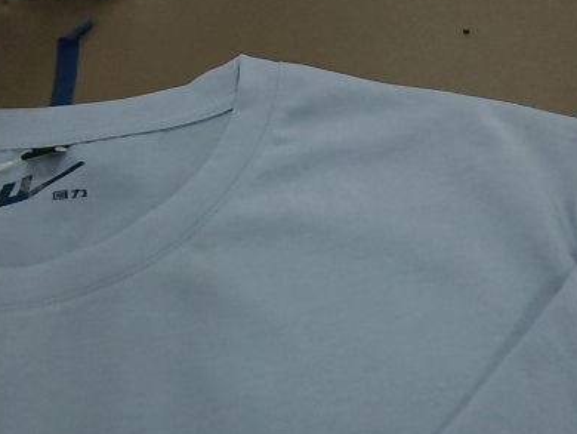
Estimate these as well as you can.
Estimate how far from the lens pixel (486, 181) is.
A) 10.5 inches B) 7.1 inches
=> A
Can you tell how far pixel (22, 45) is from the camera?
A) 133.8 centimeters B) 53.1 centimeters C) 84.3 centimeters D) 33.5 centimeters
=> D
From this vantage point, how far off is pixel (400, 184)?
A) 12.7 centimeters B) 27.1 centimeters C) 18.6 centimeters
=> B
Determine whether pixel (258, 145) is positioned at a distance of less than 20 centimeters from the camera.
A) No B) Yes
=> A
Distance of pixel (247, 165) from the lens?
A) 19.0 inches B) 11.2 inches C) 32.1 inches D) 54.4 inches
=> B
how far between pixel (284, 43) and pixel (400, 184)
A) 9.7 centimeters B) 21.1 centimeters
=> A
